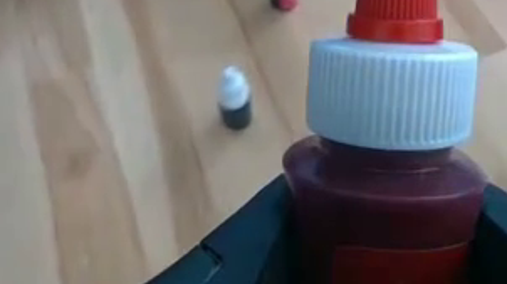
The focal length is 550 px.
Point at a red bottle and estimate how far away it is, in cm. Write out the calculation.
Position in the image: (386, 187)
Opposite edges: (294, 145), (457, 143)
Size in pixels = sqrt((457 - 294)^2 + (145 - 143)^2) = 163 px
True size ≈ 2.7 cm
Distance from the camera = focal length * true size / size in pixels = 550 * 2.7 / 163 = 9.1 cm
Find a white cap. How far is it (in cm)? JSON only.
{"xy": [393, 89], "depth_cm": 8.1}
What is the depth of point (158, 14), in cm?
38.2
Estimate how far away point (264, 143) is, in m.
0.331
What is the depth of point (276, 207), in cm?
8.9
